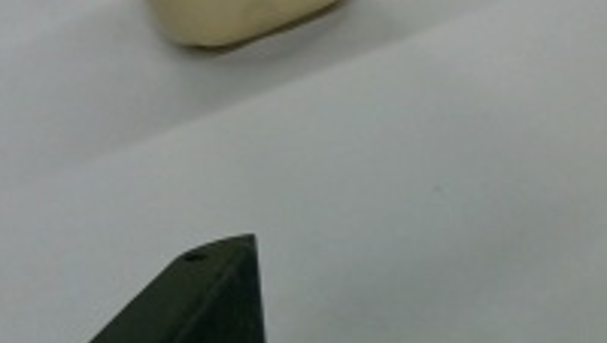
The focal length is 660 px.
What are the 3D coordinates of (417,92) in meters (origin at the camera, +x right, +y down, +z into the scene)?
(0.041, -0.028, 0.233)

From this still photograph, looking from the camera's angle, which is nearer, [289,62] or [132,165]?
[132,165]

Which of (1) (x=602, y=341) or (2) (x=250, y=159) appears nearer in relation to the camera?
(1) (x=602, y=341)

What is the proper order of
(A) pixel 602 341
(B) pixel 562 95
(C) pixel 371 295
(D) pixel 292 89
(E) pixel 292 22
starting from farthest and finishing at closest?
(E) pixel 292 22
(D) pixel 292 89
(B) pixel 562 95
(C) pixel 371 295
(A) pixel 602 341

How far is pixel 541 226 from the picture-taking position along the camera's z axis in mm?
181

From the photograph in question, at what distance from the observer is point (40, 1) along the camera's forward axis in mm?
329

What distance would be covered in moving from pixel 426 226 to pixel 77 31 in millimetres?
185

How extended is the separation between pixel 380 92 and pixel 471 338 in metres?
0.104

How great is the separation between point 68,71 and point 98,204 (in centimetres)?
8.0

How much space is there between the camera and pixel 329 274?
18.6cm

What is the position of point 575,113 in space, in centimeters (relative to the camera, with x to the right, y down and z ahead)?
(9.0, -2.0, 21.0)

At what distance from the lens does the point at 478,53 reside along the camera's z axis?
0.242 m

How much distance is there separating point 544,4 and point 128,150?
6.54 inches

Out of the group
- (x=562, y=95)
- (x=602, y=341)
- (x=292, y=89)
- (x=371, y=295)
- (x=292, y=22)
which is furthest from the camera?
(x=292, y=22)

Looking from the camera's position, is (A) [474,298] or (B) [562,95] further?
(B) [562,95]

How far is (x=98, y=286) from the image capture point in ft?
0.657

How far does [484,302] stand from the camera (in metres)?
0.168

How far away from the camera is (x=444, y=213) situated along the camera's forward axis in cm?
19.2

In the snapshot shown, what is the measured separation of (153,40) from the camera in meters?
0.288

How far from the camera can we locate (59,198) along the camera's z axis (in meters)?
0.230

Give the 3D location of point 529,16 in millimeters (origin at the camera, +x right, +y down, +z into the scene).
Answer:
(89, -61, 252)

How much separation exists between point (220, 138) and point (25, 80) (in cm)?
9.4

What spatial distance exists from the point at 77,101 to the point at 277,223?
0.349ft
